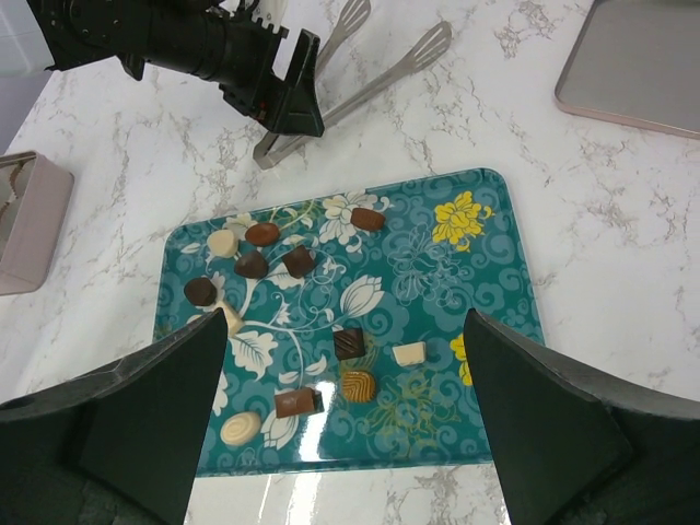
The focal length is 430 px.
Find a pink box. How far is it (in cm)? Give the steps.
Location: (47, 185)
Opposite edges: (37, 153), (37, 289)
Size in pixels = 289 - 153 = 136 px
True size ≈ 17.6 cm
Distance = focal length × true size / size in pixels = 430 × 17.6 / 136 = 55.6 cm
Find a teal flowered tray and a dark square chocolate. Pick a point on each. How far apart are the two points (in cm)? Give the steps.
Teal flowered tray: pixel (405, 281), depth ≈ 41.0 cm
Dark square chocolate: pixel (348, 341), depth ≈ 38.7 cm
Difference across the image ≈ 7.6 cm
Depth difference = 41.0 - 38.7 = 2.3 cm
Straight-line distance = √(difference across the image² + depth difference²) = √(7.6² + 2.3²) = 7.9 cm
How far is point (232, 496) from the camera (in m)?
0.381
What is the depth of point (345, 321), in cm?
41.0
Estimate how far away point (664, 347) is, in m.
0.337
